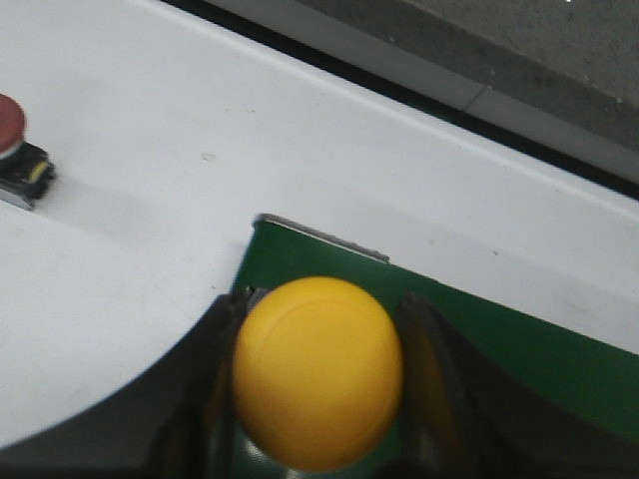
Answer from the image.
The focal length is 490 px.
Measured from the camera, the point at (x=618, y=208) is 44 centimeters away.
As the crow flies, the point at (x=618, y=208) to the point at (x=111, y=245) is 42 centimeters.
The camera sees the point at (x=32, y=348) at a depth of 28 centimeters.
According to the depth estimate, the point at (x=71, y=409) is 27 centimeters from the camera.
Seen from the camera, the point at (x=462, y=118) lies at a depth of 43 centimeters.
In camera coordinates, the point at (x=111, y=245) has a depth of 31 centimeters.
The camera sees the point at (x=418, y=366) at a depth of 9 centimeters.
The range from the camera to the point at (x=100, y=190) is 32 centimeters.
